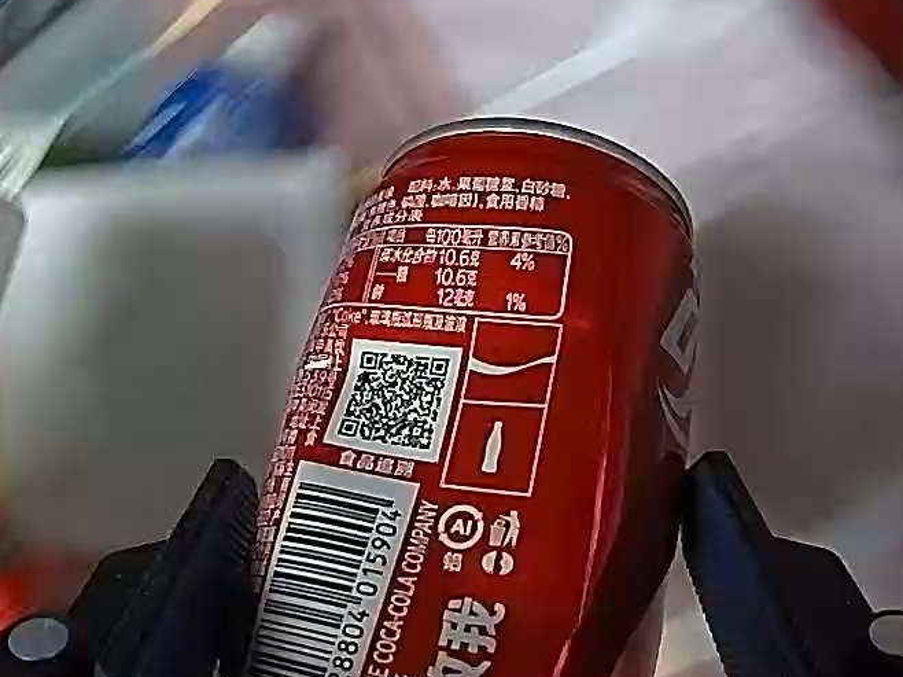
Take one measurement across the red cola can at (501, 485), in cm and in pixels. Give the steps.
Real size ~ 5.2 cm
Opposite edges: (278, 443), (676, 519)
Apparent size = sqrt((676 - 278)**2 + (519 - 443)**2) = 405 px
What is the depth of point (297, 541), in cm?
9.5
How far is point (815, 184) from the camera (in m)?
0.24
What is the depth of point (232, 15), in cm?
45.3
